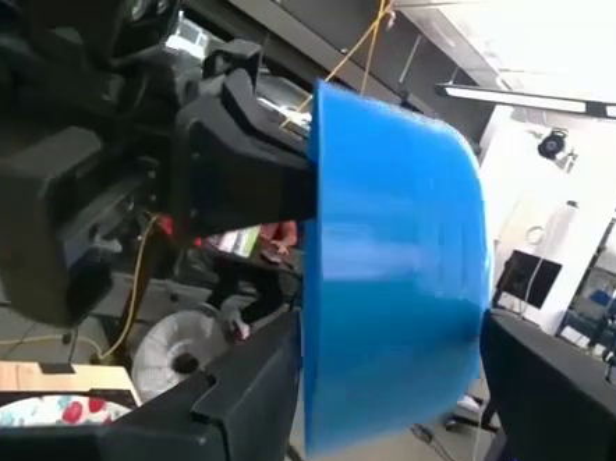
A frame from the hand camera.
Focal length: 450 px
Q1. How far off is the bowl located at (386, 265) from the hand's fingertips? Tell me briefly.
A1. Straight-line range from the fingertips to the bowl located at (386, 265): 1.9 centimeters.

